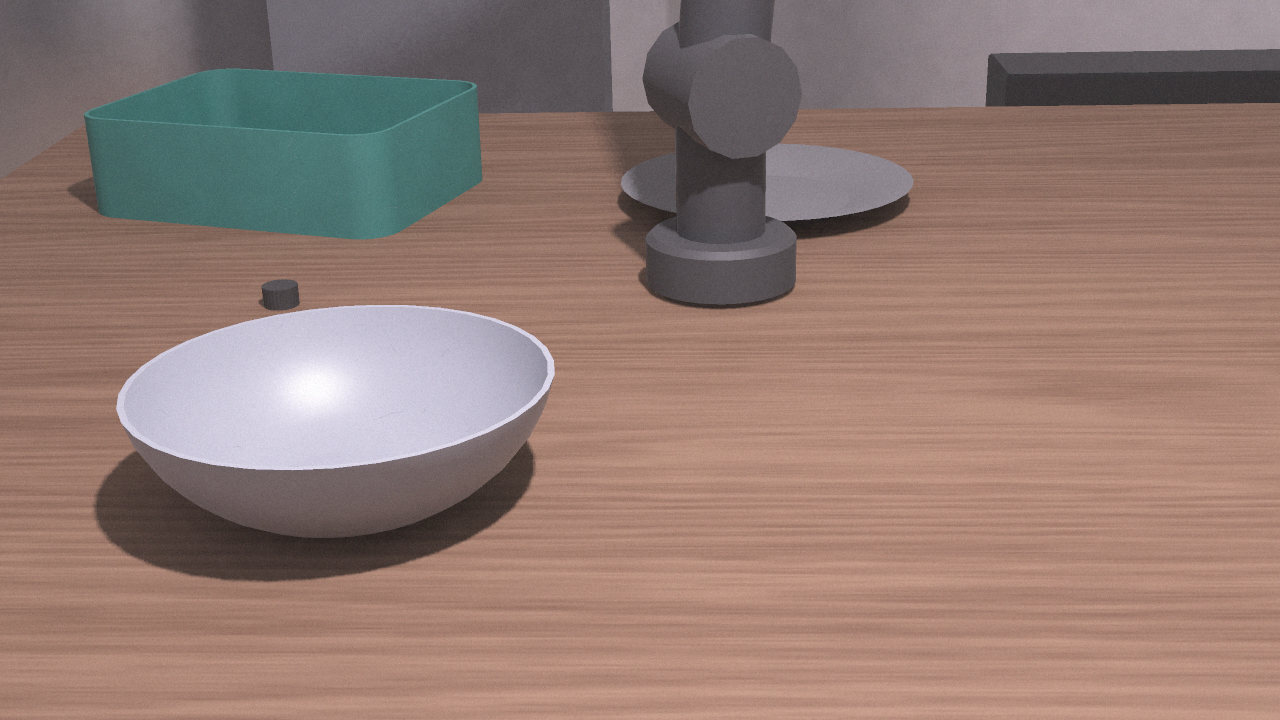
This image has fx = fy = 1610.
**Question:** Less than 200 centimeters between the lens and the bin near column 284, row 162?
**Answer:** Yes

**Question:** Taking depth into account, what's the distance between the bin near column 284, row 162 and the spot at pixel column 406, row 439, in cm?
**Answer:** 38.7 centimeters

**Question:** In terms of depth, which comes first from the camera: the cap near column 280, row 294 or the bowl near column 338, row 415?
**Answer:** The bowl

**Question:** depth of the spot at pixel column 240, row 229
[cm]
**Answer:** 112.8 centimeters

